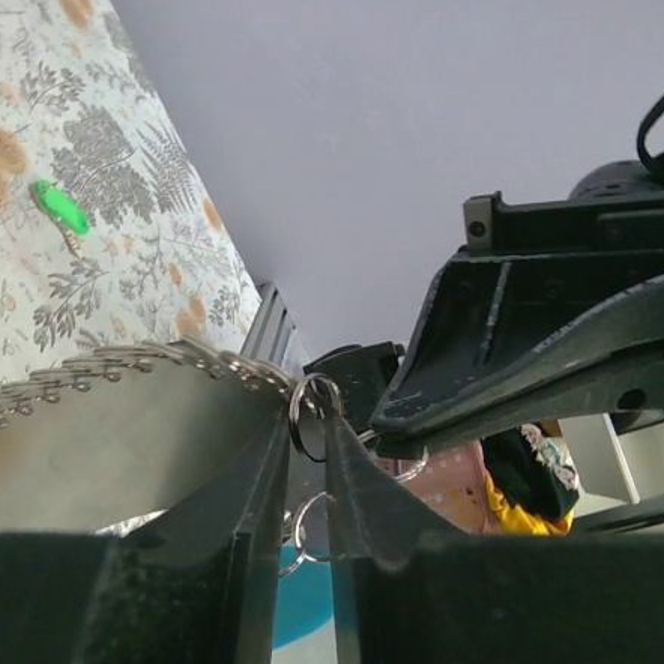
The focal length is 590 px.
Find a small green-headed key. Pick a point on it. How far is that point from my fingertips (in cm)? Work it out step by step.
Where the fingertips would meet: at (302, 427), depth ≈ 14.9 cm
Small green-headed key: at (62, 206), depth ≈ 37.9 cm
Forward = object depth - fingertip depth = 37.9 - 14.9 = 23.0 cm
Right of the fingertips ≈ -16.3 cm
Down from the fingertips ≈ -11.5 cm
Total distance = √(forward² + right² + down²) = √(23.0² + (-16.3)² + (-11.5)²) = 30.4 cm
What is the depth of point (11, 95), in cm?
37.6
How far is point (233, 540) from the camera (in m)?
0.074
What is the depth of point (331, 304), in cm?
81.0
